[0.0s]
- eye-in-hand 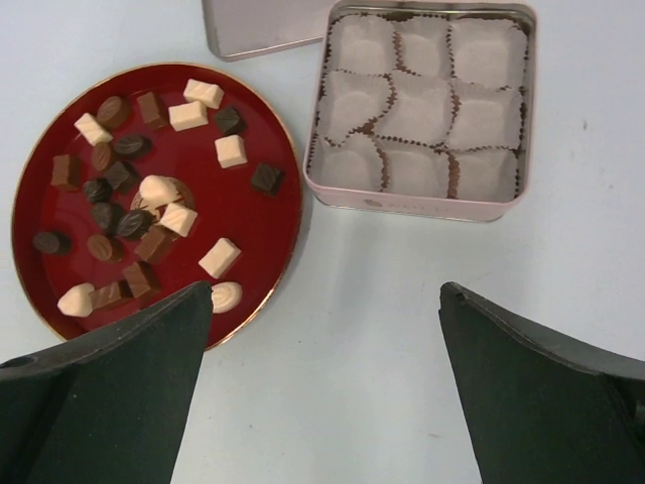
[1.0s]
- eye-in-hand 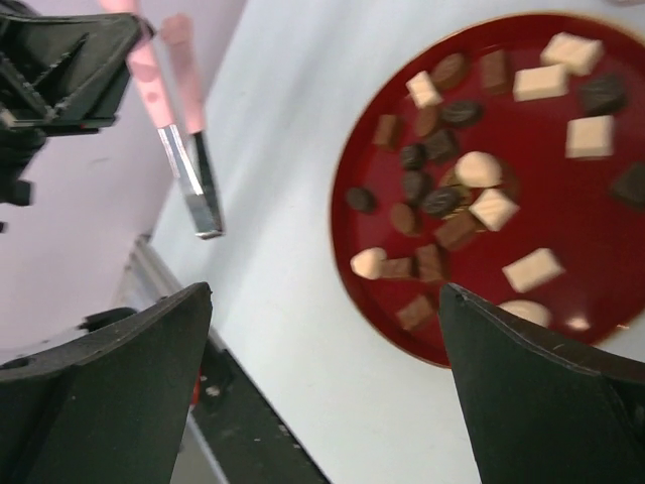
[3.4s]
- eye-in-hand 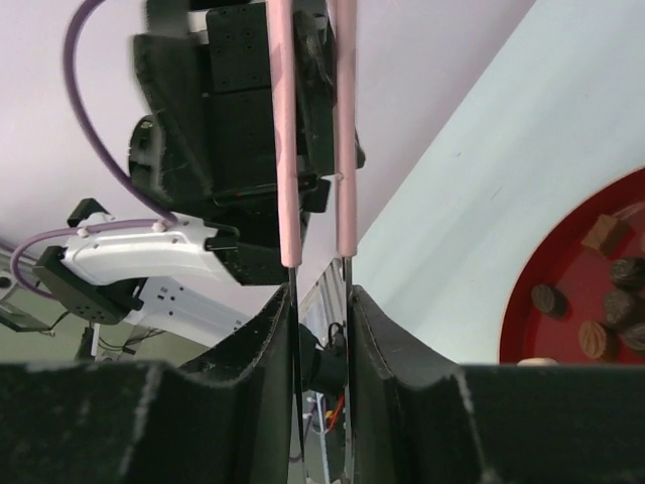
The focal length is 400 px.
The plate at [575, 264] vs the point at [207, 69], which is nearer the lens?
The point at [207, 69].

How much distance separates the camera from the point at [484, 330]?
438 millimeters.

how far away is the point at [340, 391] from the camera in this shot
602 millimeters.

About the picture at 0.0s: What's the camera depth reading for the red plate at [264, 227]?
384 millimeters.

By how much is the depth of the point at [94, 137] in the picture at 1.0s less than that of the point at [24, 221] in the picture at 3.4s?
122 millimeters.

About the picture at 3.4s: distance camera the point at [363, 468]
80 millimeters.

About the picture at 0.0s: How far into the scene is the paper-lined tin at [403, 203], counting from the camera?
334 millimeters.

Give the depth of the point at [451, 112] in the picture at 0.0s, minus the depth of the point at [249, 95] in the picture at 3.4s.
161 millimeters.

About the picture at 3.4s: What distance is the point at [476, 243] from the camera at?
508 millimeters.

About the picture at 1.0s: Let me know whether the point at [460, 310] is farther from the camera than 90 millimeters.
Yes.

